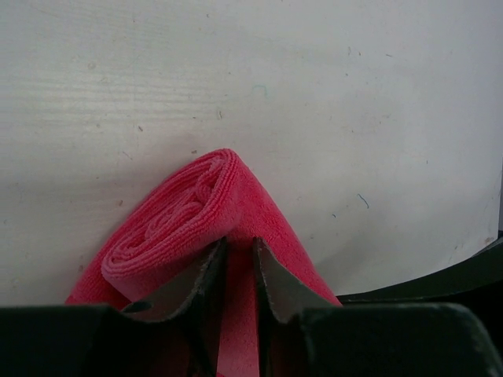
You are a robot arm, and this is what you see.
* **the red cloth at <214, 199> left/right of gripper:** left
